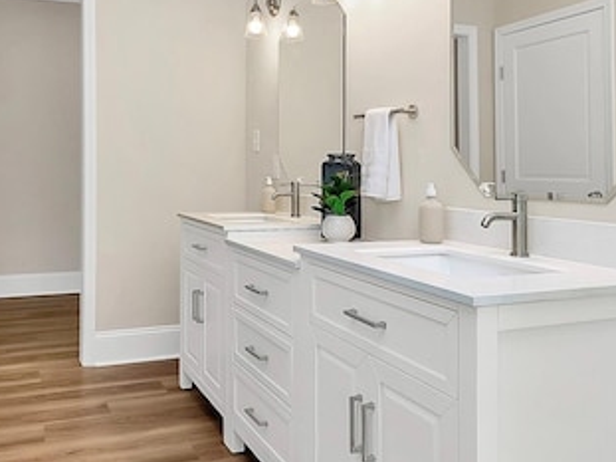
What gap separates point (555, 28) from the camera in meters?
1.69

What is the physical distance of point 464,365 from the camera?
1212mm

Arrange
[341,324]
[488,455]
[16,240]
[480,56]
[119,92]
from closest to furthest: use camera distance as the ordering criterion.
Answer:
[488,455] → [341,324] → [480,56] → [119,92] → [16,240]

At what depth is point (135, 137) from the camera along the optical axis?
10.9ft

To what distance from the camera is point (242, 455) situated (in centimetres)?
242

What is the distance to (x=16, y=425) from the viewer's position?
2568 millimetres

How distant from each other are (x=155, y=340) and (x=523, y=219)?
2.36 meters

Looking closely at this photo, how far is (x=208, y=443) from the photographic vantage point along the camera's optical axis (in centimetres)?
250

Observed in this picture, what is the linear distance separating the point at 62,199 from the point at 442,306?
14.9 ft

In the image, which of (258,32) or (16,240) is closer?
(258,32)

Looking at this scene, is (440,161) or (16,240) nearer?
(440,161)

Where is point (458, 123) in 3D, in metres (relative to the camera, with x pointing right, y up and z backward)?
(0.47, 0.35, -2.00)

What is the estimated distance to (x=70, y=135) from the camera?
198 inches

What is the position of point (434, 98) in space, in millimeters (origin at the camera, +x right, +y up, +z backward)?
(421, 453, -2103)

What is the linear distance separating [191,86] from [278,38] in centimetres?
62

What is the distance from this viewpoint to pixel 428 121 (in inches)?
84.3

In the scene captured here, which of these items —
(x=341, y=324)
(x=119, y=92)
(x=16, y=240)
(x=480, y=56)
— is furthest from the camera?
(x=16, y=240)

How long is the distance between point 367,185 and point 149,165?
5.05ft

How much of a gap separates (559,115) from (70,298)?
4.25 meters

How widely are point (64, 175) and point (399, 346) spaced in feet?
14.4

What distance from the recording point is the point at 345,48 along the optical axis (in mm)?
2607

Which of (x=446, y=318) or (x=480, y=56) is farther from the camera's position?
(x=480, y=56)

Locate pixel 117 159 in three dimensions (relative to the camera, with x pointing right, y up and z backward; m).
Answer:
(-1.05, 0.40, -3.30)
